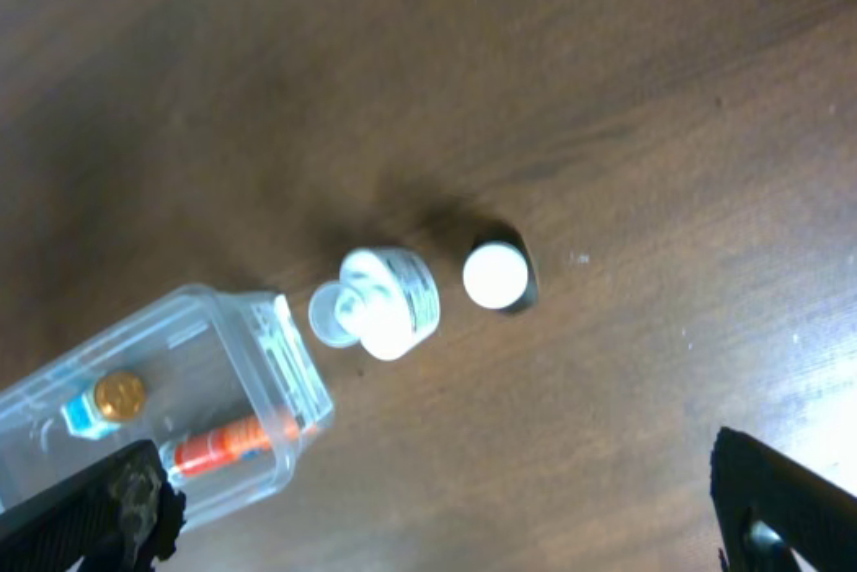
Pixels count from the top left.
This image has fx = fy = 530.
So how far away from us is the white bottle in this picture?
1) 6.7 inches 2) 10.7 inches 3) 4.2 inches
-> 2
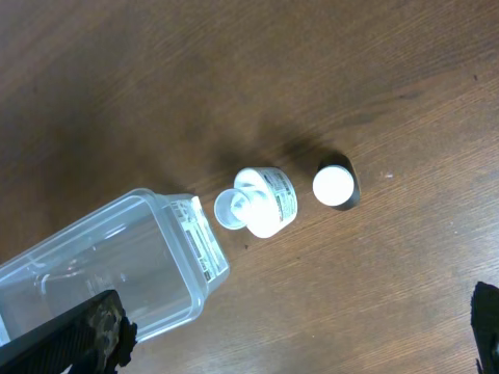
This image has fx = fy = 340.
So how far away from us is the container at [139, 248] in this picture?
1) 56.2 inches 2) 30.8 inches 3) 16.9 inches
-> 3
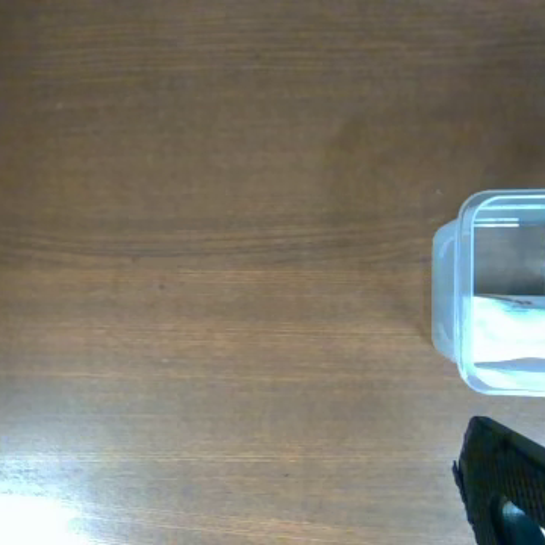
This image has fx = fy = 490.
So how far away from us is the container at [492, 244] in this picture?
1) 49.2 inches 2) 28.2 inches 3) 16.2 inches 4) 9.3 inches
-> 3
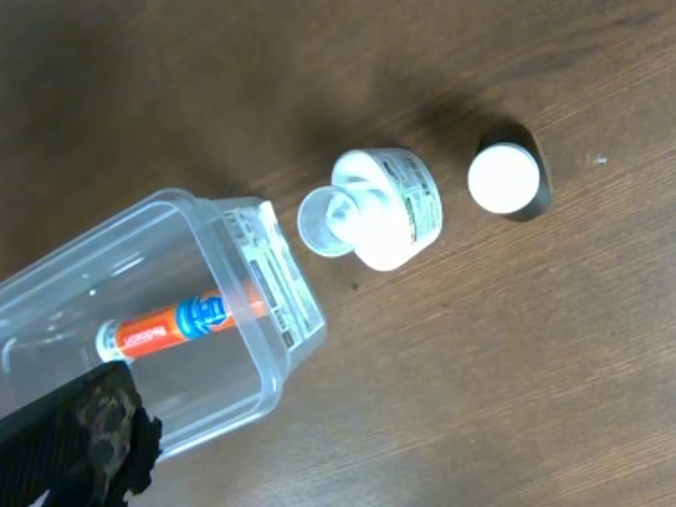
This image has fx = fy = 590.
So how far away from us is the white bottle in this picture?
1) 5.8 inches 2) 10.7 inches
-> 2
